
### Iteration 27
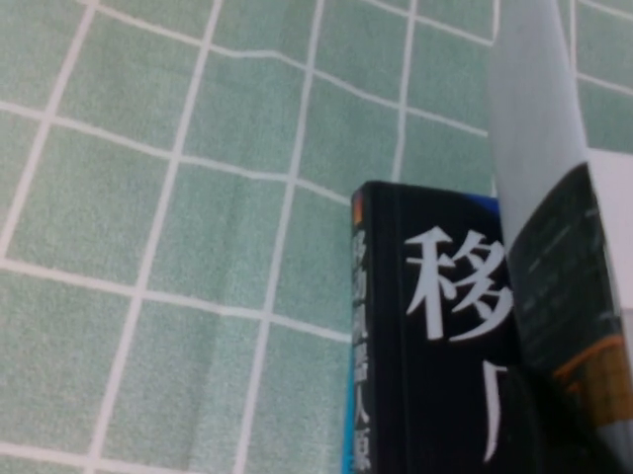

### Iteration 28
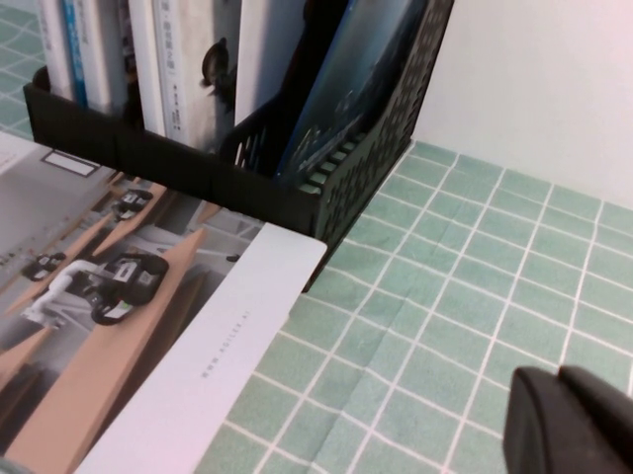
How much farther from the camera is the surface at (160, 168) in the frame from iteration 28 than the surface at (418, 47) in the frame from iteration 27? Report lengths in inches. 7.2in.
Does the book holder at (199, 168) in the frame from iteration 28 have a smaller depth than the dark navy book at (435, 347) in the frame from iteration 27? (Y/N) N.
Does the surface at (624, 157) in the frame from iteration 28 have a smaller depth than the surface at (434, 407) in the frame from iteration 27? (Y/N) N.
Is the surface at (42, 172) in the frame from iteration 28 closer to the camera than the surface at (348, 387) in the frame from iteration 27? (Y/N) N.
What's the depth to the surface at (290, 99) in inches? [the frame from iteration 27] 8.9in.
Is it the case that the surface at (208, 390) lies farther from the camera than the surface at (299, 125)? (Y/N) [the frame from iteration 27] N.
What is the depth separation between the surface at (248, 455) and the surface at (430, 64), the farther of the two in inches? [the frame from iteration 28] 7.5in.
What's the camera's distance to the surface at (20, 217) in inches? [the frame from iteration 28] 16.1in.
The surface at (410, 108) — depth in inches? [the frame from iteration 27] 9.4in.
